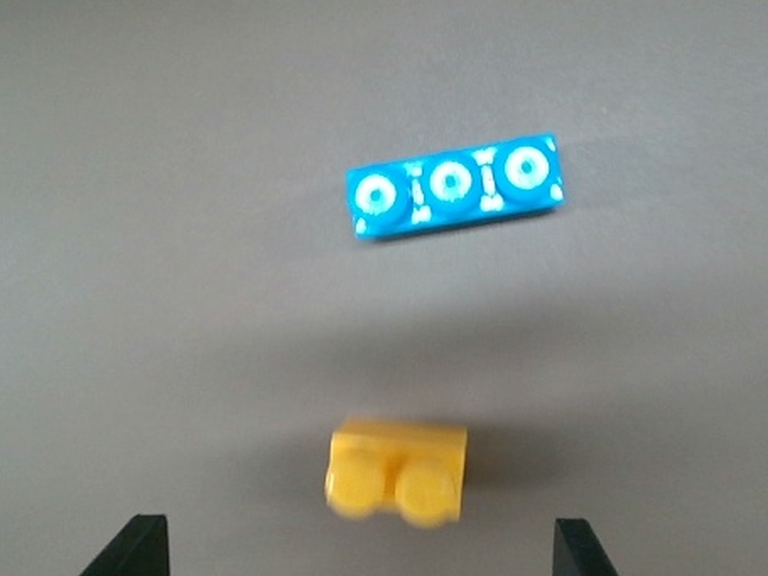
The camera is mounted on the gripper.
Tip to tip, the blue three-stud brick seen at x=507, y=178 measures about 9.0 cm.
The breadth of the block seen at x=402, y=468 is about 5.9 cm.
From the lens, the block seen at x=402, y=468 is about 29.0 cm away.
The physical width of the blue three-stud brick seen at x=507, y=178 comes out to 3.1 cm.
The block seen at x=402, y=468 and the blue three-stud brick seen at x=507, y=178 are 13.4 cm apart.
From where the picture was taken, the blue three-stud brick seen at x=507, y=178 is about 27.6 cm away.
